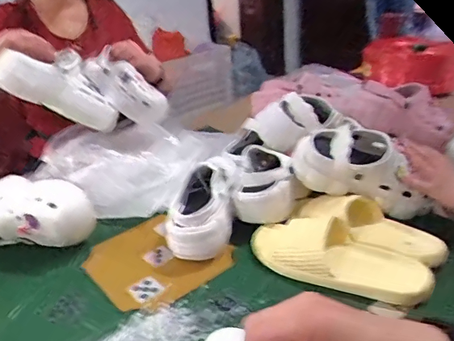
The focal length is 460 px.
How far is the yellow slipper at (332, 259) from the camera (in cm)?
69.2
